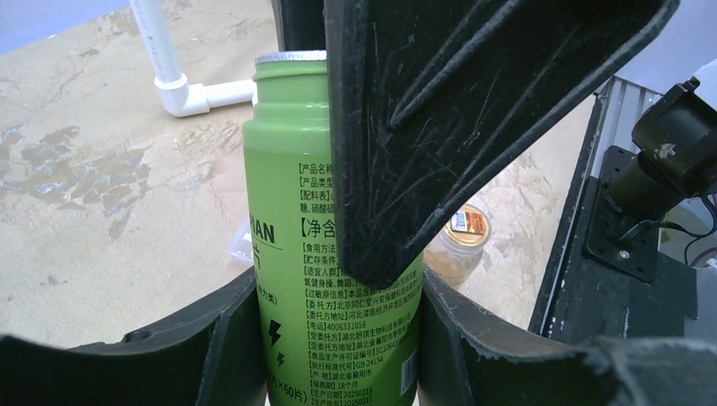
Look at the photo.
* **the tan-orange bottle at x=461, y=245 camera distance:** 10.5 inches
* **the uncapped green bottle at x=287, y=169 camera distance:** 3.2 inches
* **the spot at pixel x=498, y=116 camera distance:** 2.7 inches
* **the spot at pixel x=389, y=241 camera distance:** 3.1 inches
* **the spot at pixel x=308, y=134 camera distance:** 3.1 inches
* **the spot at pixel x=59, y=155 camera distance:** 15.1 inches
